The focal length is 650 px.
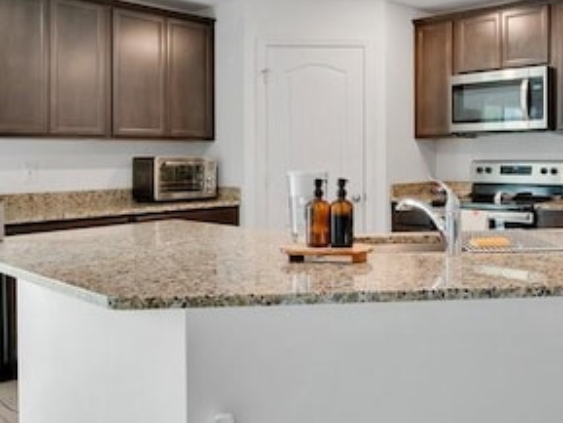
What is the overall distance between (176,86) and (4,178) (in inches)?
48.6

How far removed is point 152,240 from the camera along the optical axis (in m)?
2.55

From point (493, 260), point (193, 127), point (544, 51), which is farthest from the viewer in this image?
point (193, 127)

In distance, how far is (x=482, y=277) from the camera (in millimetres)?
1627

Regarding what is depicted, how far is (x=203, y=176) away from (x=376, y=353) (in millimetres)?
3158

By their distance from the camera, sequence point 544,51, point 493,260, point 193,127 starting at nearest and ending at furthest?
point 493,260 → point 544,51 → point 193,127

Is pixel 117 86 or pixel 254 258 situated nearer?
pixel 254 258

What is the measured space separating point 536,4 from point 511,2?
19cm

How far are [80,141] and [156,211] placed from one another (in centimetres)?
74

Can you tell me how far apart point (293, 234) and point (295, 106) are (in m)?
2.37

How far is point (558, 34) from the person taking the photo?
3934 mm

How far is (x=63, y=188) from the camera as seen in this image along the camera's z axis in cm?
456

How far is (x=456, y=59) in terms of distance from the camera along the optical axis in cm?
449

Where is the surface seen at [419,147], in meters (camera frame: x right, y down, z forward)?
(1.06, -0.49, 4.87)

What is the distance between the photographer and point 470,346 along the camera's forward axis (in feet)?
5.65

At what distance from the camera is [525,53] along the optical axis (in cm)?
411

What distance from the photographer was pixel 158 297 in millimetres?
1536

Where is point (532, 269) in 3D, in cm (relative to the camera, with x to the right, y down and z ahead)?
(68, 16, 171)

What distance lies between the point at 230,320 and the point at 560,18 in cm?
326

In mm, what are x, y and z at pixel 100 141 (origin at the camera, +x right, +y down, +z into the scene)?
(-1206, -485, 4632)

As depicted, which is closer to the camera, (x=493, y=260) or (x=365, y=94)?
(x=493, y=260)

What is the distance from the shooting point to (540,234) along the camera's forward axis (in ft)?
7.88

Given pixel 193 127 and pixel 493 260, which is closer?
pixel 493 260
